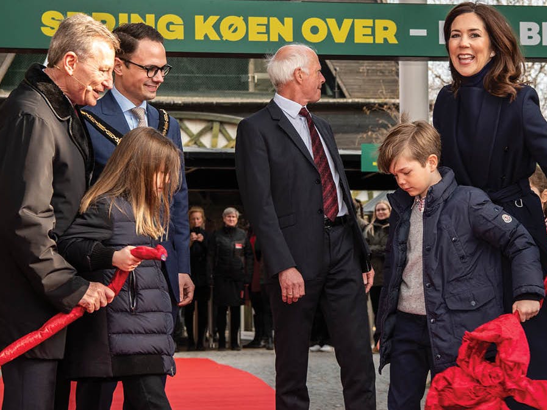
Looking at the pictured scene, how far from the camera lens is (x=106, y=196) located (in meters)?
4.09

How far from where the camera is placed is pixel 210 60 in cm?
2960

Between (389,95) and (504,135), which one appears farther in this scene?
(389,95)

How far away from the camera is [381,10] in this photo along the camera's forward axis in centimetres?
660

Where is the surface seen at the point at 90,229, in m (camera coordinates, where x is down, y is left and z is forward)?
(0.10, 0.70, 4.01)

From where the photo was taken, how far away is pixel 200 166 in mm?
15570

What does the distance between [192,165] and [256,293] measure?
228cm

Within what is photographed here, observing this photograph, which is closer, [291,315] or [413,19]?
[291,315]

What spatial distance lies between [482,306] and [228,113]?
83.3ft

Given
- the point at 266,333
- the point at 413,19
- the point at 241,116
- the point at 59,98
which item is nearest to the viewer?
the point at 59,98

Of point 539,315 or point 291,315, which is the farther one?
point 291,315

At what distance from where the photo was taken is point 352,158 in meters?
15.5

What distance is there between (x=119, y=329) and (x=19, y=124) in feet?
2.83

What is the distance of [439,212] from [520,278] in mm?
476

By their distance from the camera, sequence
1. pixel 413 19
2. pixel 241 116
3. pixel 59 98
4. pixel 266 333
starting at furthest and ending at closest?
pixel 241 116, pixel 266 333, pixel 413 19, pixel 59 98

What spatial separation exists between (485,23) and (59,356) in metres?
2.35

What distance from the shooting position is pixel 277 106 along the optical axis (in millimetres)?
5493

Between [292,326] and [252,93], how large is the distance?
24724mm

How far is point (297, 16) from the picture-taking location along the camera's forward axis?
6510 millimetres

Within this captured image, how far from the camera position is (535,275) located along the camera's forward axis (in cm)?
420

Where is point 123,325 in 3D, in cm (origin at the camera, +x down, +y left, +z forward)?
(46, 57, 399)

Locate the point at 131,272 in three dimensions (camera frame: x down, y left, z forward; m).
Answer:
(0.26, 0.55, 4.05)

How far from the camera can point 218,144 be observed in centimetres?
2852
